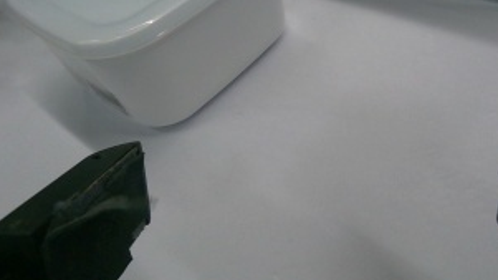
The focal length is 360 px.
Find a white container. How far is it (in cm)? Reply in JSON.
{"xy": [151, 7], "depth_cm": 14.9}
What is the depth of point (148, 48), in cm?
15.3
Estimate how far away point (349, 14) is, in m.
0.23
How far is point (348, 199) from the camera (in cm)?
15.6
